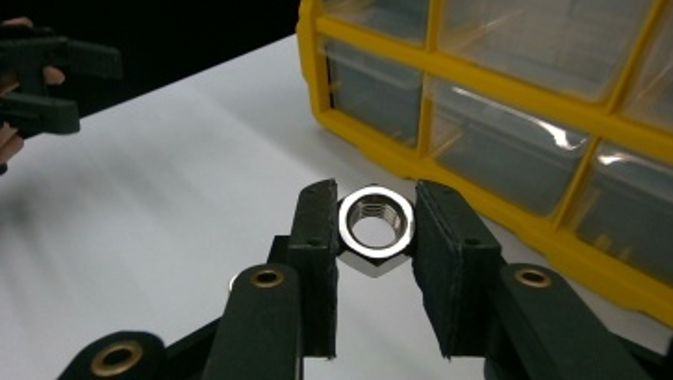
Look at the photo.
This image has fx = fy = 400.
[request] Give me the range from the camera to the spot at (306,290). Give it in millimetres.
[reply] 75 millimetres
[request] Judging from the image, how far is the spot at (588,186) from the spot at (86,119)? Give it in millimetres.
[reply] 521 millimetres
[request] Let me check the distance from the spot at (306,290) to the spot at (414,52). Give it in millimetres.
[reply] 252 millimetres
